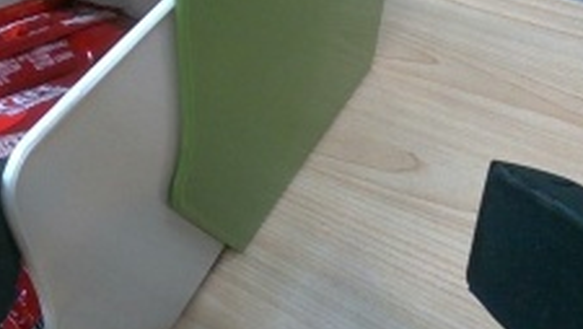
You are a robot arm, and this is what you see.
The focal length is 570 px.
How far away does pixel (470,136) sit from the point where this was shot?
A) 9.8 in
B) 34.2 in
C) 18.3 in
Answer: A
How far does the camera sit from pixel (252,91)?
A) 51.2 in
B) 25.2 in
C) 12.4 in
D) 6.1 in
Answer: D
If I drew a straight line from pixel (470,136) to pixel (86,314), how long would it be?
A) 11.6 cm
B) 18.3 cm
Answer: B
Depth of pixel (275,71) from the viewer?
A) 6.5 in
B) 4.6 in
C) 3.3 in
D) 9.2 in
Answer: A
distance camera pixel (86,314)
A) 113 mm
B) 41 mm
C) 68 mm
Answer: A
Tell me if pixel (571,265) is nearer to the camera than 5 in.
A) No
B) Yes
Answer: B
